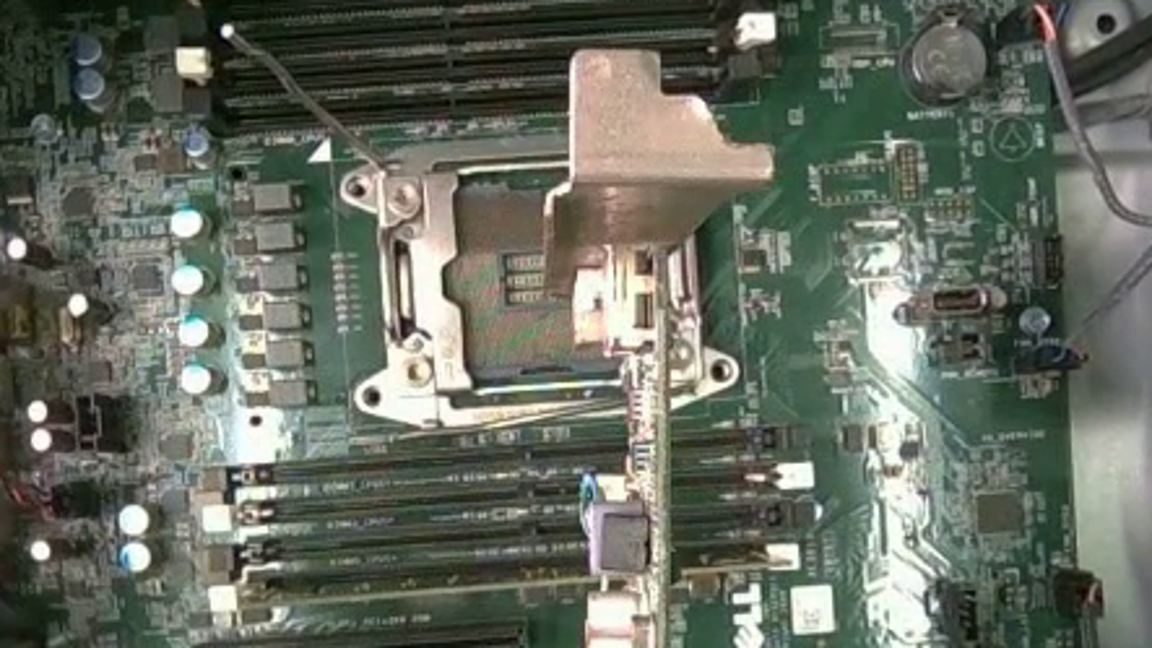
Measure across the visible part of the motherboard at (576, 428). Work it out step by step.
True span: about 28.6 cm
Edge pixels: (11, 460), (1065, 401)
Apparent span = sqrt((1065 - 11)^2 + (460 - 401)^2) = 1056 px
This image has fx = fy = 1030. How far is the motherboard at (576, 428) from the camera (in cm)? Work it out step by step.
Depth = focal length * true span / apparent span = 1030 * 28.6 / 1056 = 27.9 cm
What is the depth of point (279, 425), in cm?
27.5
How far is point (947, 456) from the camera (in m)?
0.280
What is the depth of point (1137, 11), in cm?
29.4
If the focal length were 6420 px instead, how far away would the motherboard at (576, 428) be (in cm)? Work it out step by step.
Depth = focal length * true span / apparent span = 6420 * 28.6 / 1056 = 173.9 cm
